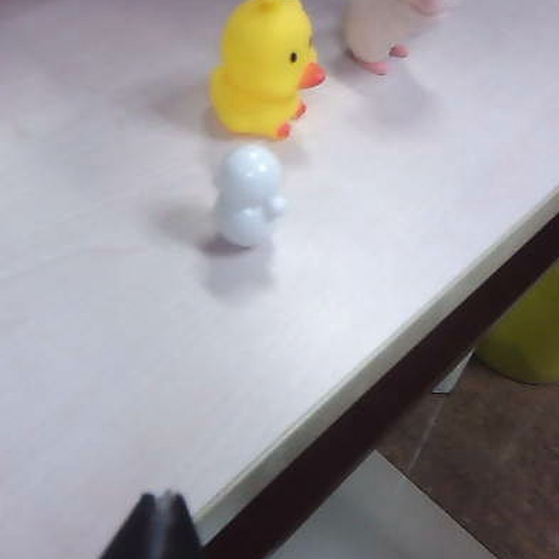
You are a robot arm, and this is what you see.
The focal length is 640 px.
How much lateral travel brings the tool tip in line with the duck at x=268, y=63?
right 0.022 m
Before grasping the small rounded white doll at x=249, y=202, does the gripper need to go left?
no
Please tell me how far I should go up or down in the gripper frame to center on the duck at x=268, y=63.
up 0.029 m
